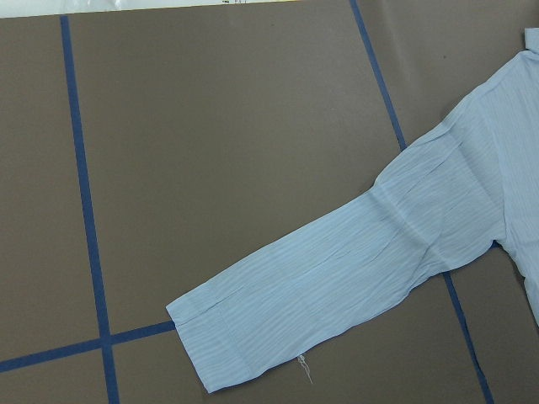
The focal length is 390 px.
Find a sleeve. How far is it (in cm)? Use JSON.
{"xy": [429, 216], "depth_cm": 50.4}
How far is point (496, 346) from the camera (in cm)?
47.3
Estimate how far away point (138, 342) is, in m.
0.401
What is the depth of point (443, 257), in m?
0.491
